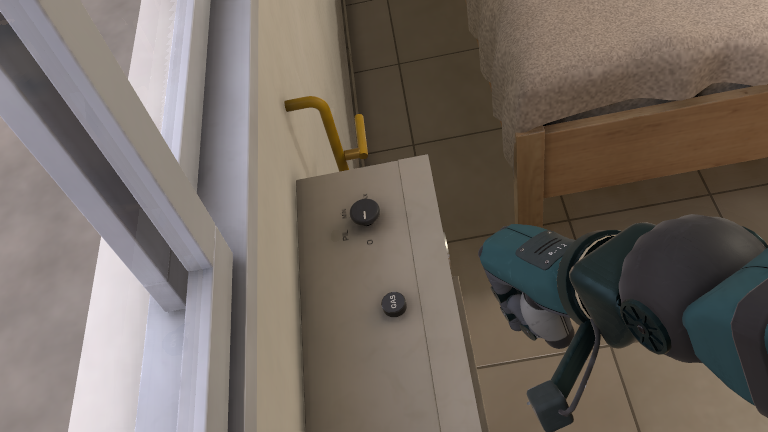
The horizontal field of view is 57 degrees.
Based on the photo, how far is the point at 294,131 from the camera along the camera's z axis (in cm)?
102.7

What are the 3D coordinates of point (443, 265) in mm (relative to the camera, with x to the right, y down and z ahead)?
(70, 58, 835)

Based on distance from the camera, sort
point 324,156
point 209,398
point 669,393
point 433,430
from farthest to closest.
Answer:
point 669,393 > point 324,156 > point 433,430 > point 209,398

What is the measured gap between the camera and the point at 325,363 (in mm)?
784

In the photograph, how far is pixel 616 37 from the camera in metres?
1.405

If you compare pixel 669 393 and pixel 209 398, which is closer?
pixel 209 398

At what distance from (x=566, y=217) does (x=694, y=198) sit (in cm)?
32.3

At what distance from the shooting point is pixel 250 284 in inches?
24.77

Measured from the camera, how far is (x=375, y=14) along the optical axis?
97.13 inches

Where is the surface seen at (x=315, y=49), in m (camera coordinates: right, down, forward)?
(-0.140, -0.341, 1.460)

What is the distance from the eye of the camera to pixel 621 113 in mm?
1468

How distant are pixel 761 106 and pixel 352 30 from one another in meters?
1.373

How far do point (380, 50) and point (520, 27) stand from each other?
3.073ft

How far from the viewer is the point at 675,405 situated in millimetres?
1513

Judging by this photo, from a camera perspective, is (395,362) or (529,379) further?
(529,379)

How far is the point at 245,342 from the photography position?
584mm

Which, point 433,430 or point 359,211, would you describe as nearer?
point 433,430

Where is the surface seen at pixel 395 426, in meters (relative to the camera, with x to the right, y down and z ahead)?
(0.012, 0.216, 0.729)

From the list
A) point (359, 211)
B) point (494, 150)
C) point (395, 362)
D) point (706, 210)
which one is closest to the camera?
point (395, 362)

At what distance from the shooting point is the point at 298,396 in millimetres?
749

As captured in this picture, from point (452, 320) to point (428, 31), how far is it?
1739mm

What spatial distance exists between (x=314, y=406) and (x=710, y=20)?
1.125 m

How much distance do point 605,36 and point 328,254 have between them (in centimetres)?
84.3
